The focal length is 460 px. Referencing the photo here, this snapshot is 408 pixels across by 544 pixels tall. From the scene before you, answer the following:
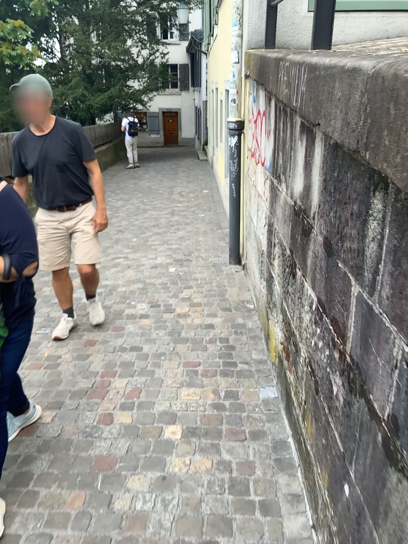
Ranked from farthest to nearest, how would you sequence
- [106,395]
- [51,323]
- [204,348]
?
[51,323], [204,348], [106,395]

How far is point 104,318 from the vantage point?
3.41 meters

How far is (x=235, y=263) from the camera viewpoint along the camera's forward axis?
15.1 feet

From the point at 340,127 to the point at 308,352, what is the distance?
2.91 ft

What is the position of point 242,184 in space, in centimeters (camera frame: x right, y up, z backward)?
(37, 77, -430)

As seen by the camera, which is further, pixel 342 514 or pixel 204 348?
pixel 204 348

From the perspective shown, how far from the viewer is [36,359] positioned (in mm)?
2850

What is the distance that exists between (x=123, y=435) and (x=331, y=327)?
1247 millimetres

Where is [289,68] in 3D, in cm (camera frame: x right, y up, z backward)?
(29, 68, -156)

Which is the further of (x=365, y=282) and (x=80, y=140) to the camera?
(x=80, y=140)

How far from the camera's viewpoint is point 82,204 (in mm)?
2869

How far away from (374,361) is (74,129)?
7.82 ft

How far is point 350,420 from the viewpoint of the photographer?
1156mm

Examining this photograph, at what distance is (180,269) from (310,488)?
3020mm

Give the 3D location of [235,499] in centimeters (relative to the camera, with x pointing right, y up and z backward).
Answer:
(13, -89, -174)

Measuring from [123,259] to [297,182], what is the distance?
3282 millimetres

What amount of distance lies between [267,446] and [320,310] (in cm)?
88

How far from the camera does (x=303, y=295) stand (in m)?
1.67

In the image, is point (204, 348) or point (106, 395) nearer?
point (106, 395)

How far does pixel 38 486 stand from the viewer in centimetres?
183

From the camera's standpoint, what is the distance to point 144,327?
3.25 meters

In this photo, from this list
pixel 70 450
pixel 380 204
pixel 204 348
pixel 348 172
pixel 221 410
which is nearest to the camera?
pixel 380 204

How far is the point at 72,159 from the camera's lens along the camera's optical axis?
2771 millimetres
